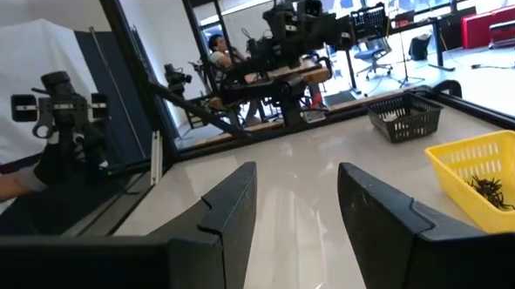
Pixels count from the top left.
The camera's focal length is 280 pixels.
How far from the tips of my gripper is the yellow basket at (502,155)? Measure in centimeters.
39.8
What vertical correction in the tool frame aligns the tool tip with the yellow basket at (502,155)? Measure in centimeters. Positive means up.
-10.8
